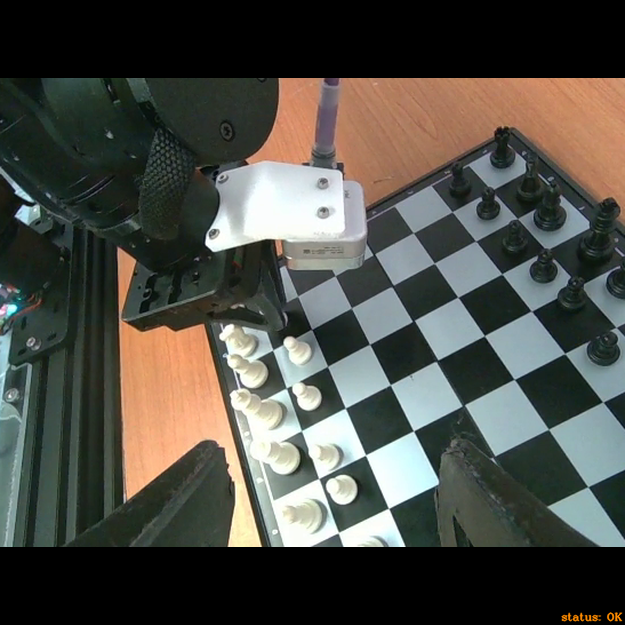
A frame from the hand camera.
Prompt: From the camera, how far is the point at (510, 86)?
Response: about 38 cm

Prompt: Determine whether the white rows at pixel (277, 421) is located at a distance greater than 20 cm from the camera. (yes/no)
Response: yes

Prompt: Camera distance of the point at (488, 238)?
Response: about 30 cm

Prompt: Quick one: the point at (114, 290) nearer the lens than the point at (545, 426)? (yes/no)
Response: no

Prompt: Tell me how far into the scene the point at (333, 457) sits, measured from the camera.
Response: about 27 cm

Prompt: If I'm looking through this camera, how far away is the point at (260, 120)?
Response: about 15 cm

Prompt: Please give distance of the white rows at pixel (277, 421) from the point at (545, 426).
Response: about 16 cm

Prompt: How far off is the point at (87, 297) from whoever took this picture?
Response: about 45 cm

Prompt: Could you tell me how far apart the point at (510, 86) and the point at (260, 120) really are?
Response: about 32 cm

